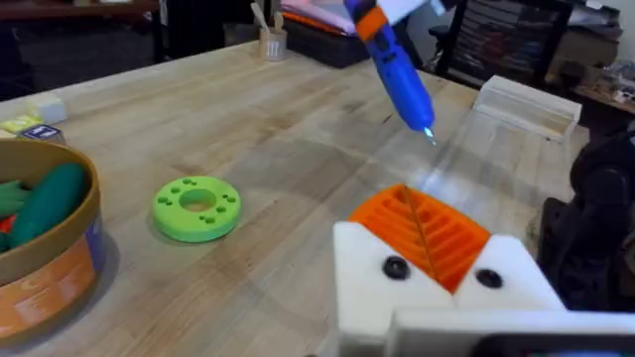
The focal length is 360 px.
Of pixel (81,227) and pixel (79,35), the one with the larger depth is pixel (79,35).
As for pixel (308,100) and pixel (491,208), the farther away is pixel (308,100).
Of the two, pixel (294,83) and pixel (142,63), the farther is pixel (142,63).
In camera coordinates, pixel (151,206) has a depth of 15.4in.
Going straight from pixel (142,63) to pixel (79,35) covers 30.6in.
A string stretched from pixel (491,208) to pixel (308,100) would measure 14.3in.
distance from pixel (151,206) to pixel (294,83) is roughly 16.8in
